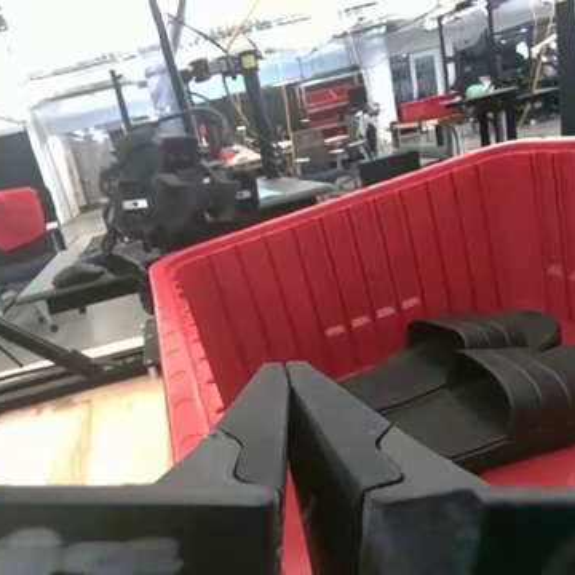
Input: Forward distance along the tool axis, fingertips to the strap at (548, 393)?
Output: 25.7 cm.
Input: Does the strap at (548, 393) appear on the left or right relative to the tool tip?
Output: Right.
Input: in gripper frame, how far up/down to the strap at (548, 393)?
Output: Down by 16.4 cm.
